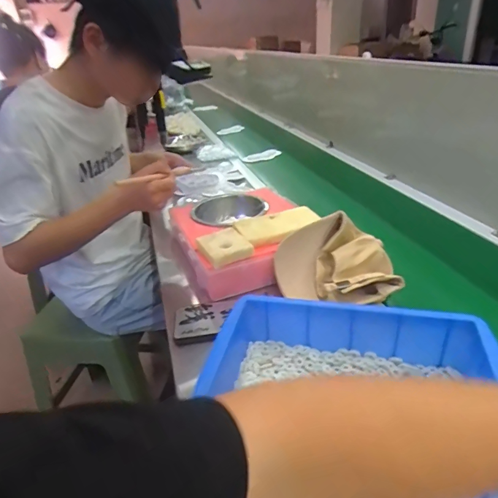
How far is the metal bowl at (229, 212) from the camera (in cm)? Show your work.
Edge pixels: (193, 219), (265, 201)
Actual size: about 16.4 cm
Size in the image = sqrt((265 - 193)^2 + (219 - 201)^2) = 74 px
Focal length: about 390 px
Distance from the camera = focal length * actual size / size in the image = 390 * 16.4 / 74 = 86.4 cm
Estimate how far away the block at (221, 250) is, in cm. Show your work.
Edge pixels: (203, 255), (246, 239)
Actual size: about 8.0 cm
Size in the image = sqrt((246 - 203)^2 + (255 - 239)^2) = 46 px
Distance from the camera = focal length * actual size / size in the image = 390 * 8.0 / 46 = 67.8 cm
